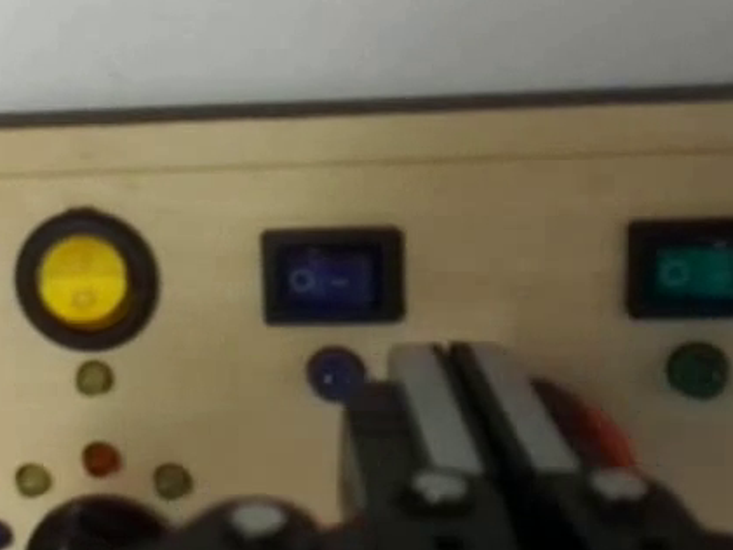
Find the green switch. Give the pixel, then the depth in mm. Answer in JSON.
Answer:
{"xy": [702, 267], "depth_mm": 190}

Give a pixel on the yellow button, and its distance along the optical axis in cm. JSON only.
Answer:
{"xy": [86, 282], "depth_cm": 19.1}

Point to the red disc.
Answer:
(596, 425)

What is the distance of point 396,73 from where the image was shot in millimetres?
215

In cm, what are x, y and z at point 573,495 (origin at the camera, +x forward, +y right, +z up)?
(13.5, 2.1, -2.3)

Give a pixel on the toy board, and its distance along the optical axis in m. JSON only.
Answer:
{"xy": [517, 267], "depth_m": 0.192}

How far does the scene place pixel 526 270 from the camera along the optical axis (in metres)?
0.192

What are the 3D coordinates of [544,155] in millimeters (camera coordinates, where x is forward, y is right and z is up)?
(188, 25, 17)

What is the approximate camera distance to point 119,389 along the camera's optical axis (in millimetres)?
196

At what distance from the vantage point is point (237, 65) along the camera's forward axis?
0.215m

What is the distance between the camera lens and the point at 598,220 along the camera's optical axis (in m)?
0.190

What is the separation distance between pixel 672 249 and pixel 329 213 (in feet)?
0.162

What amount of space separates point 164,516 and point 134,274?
3.9cm

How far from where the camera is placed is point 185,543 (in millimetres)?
116

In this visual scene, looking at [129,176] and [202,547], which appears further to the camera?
[129,176]

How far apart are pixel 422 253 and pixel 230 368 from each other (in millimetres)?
34

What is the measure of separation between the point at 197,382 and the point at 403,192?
0.141ft

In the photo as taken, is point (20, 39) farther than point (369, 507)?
Yes

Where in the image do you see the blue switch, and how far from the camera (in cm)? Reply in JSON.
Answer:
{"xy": [331, 279], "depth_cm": 19.0}

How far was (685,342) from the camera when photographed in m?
0.194

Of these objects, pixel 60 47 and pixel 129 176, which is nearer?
pixel 129 176

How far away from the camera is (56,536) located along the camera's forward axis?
0.194 metres
